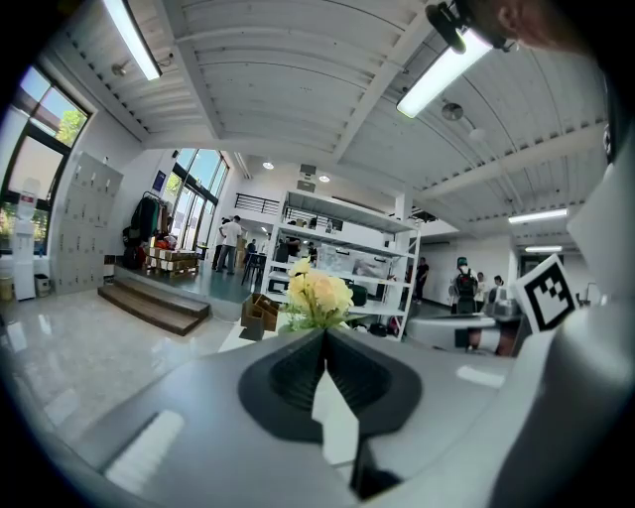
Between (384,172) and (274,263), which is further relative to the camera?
(384,172)

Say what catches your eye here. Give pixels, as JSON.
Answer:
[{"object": "flowers", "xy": [318, 295]}]

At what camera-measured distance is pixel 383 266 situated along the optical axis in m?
1.81

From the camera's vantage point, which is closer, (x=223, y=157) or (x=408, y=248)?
(x=408, y=248)

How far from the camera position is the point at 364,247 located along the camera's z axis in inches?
72.40

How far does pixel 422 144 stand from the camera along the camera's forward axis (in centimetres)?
147.1

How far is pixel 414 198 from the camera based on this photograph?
249.1 centimetres

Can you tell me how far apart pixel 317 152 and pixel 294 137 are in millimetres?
412

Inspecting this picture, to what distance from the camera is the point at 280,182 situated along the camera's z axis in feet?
18.68

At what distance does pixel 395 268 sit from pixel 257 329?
236.6 centimetres

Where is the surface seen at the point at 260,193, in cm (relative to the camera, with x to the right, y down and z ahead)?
(-239.0, -243.4, 554.3)

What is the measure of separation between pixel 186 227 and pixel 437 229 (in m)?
8.21

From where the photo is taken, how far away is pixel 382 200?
22.287 feet

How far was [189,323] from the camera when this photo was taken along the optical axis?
4.280 feet

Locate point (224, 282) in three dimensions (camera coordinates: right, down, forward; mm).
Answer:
(-1905, 560, 2678)

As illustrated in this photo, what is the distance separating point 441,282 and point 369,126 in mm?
5511

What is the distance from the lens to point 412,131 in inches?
52.69

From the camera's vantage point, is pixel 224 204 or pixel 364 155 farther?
pixel 224 204
